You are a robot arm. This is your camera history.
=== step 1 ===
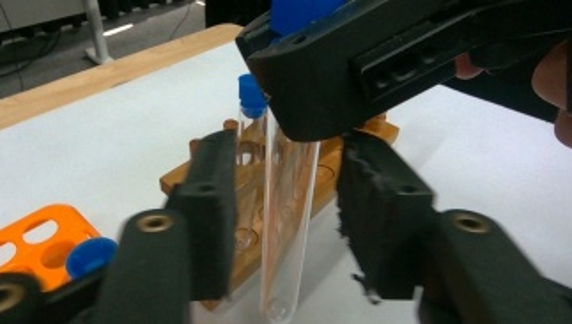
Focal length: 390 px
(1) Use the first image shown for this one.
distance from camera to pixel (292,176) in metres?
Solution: 0.116
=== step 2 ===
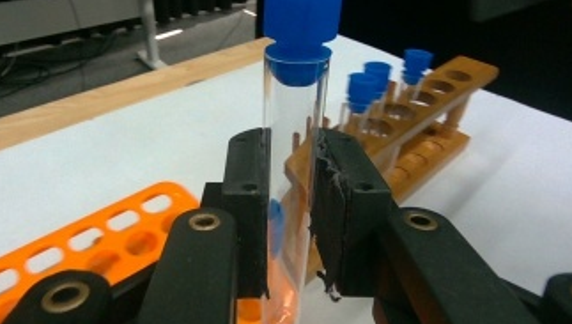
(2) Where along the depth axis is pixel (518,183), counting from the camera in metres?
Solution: 0.359
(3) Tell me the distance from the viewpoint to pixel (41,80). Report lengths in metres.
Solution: 1.630
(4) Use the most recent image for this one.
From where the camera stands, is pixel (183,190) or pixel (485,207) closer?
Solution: pixel (183,190)
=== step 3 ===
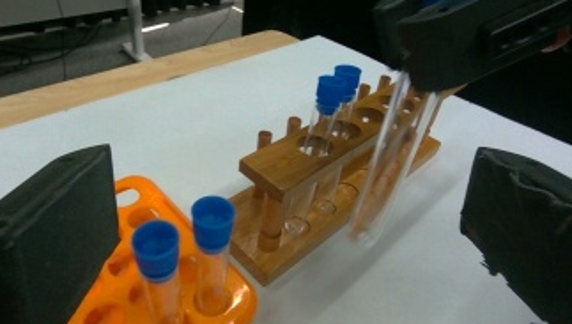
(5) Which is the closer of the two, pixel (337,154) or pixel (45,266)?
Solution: pixel (45,266)
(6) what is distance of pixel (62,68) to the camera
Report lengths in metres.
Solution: 1.631
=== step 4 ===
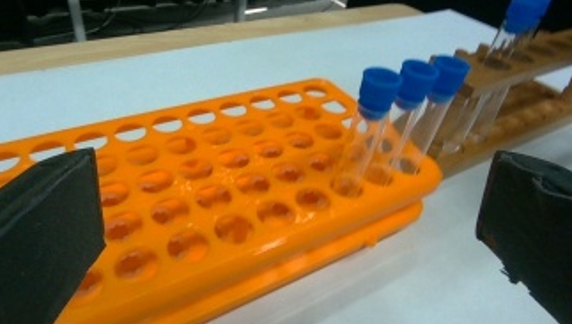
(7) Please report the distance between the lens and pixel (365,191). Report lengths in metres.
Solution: 0.209
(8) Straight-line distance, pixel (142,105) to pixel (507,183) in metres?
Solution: 0.301
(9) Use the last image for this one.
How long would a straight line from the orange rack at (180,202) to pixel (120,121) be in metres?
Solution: 0.076
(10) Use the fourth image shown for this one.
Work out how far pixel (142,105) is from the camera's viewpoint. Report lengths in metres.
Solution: 0.325
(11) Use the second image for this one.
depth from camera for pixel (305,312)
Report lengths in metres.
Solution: 0.240
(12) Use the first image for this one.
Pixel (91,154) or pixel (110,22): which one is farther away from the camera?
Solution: pixel (110,22)
